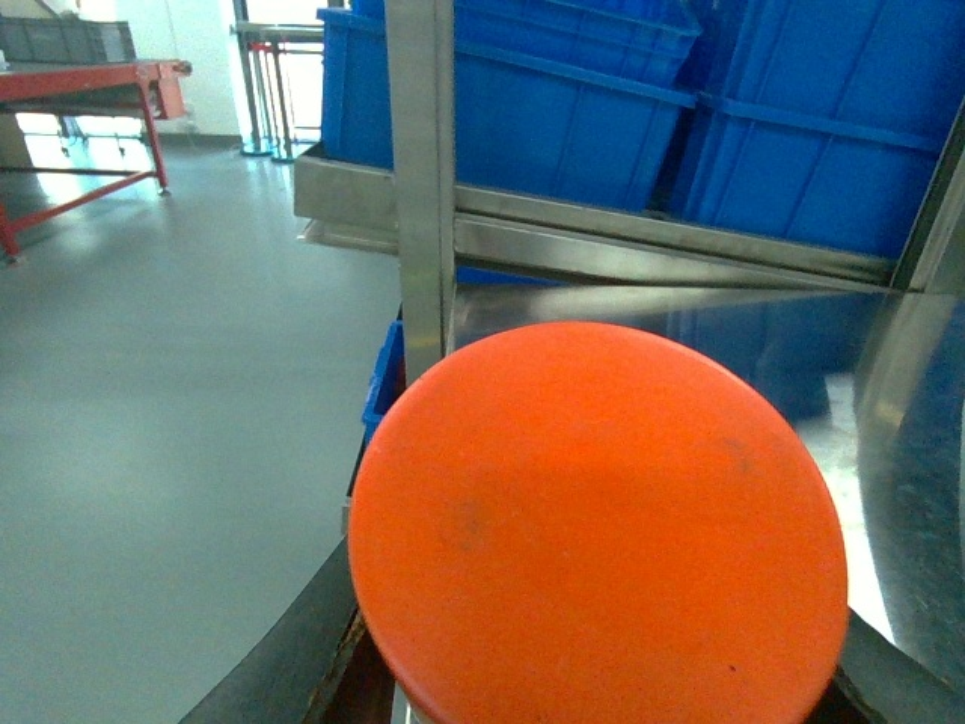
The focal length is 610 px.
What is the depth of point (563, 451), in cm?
6.4
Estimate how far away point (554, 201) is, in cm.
74.7
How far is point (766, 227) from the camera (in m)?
0.787
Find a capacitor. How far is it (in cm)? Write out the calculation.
Pixel: (603, 513)
Opposite edges: (349, 522), (839, 522)
Span in pixels = 839 - 349 = 490 px
Actual span: about 5.3 cm
Distance = focal length * actual span / span in pixels = 610 * 5.3 / 490 = 6.6 cm
